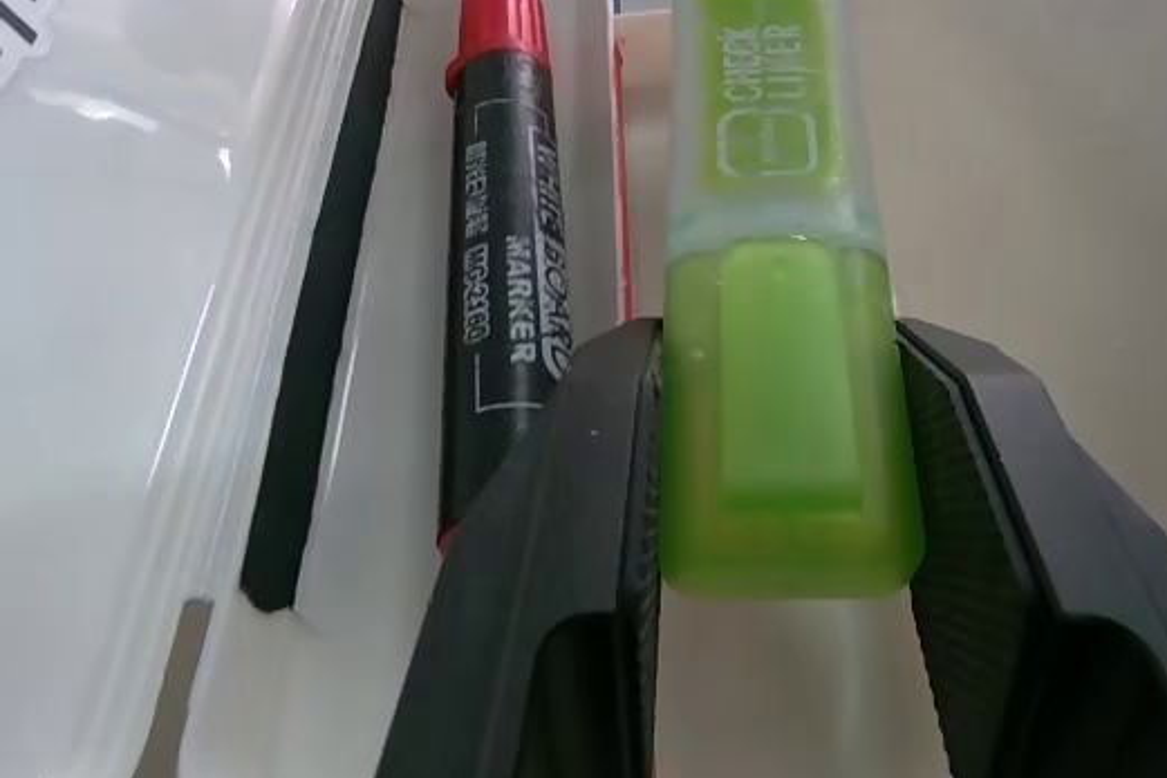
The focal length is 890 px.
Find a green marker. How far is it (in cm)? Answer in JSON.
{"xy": [789, 480], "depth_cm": 7.9}
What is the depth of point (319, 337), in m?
0.133
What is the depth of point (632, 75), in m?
0.168
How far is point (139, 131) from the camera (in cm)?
11.8
